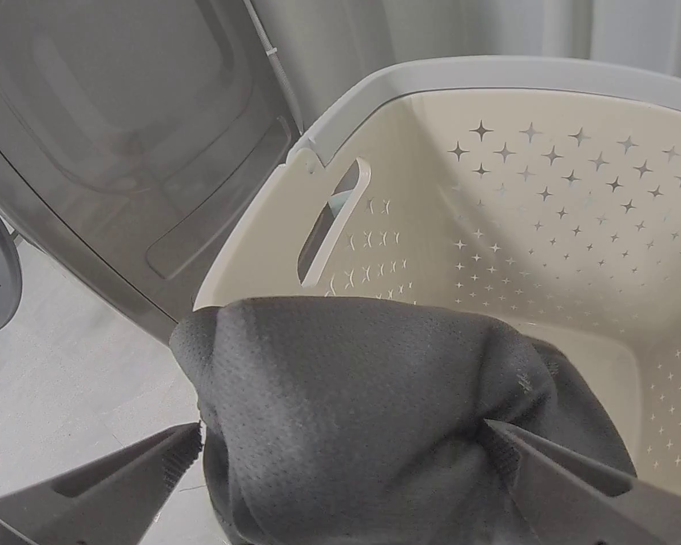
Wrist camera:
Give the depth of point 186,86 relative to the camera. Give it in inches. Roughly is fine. about 11 inches
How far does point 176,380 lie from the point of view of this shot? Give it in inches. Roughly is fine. about 21 inches
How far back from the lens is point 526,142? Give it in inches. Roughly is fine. about 8 inches
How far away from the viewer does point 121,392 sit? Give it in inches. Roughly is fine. about 22 inches
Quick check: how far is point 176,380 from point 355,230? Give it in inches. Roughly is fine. about 21 inches
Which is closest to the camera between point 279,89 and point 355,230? point 355,230
